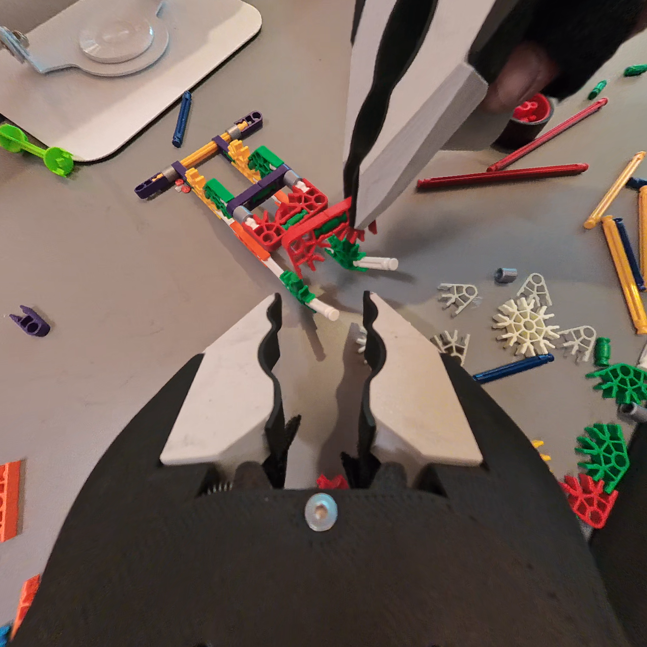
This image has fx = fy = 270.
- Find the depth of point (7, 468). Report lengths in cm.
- 14.6 cm
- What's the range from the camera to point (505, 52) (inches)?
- 3.0 in
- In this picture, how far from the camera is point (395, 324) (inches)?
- 4.2 in
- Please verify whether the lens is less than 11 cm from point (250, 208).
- no
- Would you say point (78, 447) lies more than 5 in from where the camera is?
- yes
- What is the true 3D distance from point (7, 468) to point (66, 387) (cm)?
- 4.6 cm
